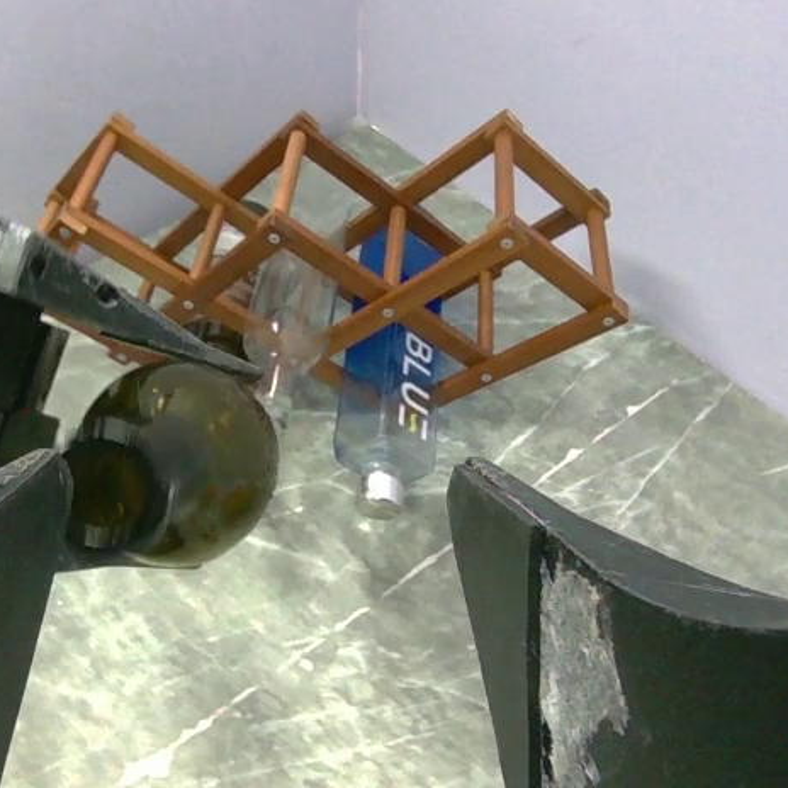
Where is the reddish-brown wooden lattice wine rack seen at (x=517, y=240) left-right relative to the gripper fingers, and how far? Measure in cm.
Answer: 15.0 cm to the right.
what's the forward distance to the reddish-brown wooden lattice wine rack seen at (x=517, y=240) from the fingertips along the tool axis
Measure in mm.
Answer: Roughly 288 mm.
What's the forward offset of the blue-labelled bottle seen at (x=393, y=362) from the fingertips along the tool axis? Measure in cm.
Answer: Roughly 29.9 cm.
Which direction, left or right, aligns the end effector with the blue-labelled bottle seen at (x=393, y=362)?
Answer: Looks like right.
